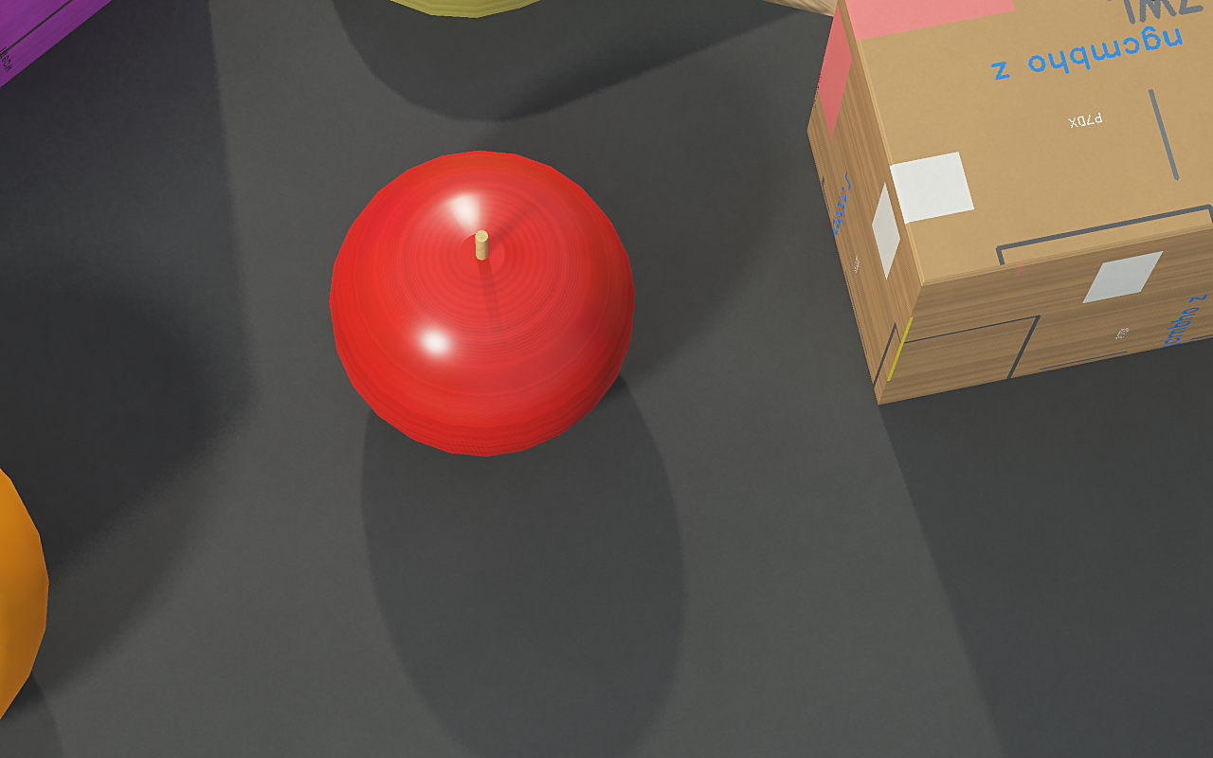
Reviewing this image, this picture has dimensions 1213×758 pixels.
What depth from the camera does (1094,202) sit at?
628 millimetres

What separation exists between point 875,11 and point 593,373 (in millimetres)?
94

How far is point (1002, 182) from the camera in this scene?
62.9 centimetres

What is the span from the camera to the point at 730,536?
2.244 ft

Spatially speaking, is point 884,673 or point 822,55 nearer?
point 884,673

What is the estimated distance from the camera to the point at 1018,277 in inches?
24.80

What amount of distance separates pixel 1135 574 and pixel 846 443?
69mm

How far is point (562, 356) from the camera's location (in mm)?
643

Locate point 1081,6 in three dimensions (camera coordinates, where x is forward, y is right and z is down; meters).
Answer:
(0.641, 0.097, -0.076)

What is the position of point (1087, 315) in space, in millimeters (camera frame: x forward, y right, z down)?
(665, 101, -13)

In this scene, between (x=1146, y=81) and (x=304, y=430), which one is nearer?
(x=1146, y=81)

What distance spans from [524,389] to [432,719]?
77mm

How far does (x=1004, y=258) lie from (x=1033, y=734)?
4.39 inches

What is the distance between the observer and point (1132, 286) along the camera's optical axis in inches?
25.70

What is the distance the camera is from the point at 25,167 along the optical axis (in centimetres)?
70.6

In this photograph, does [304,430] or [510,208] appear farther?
[304,430]

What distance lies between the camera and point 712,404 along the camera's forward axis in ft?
2.275

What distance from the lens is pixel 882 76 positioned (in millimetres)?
635

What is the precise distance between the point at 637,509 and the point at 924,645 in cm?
6.8

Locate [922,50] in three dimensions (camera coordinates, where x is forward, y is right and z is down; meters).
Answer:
(0.637, 0.064, -0.066)

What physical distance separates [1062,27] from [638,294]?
0.385ft
